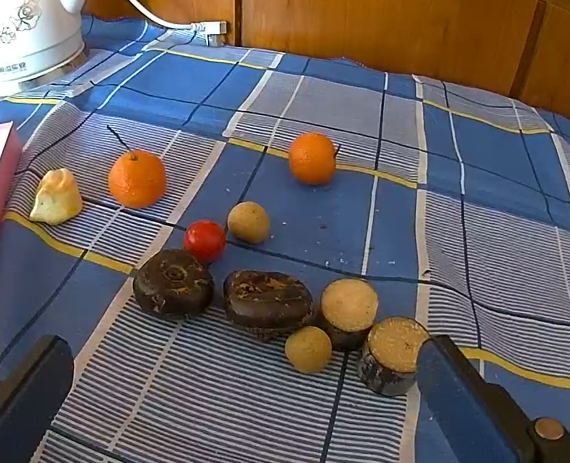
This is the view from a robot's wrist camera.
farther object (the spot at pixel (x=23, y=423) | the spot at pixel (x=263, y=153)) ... the spot at pixel (x=263, y=153)
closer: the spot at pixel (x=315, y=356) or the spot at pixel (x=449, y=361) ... the spot at pixel (x=449, y=361)
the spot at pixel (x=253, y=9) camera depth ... 49.7 centimeters
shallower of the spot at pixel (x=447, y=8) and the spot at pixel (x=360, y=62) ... the spot at pixel (x=447, y=8)
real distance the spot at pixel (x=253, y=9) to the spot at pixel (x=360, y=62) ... 15.8 centimeters
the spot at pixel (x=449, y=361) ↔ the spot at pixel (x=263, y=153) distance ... 27.7 centimeters
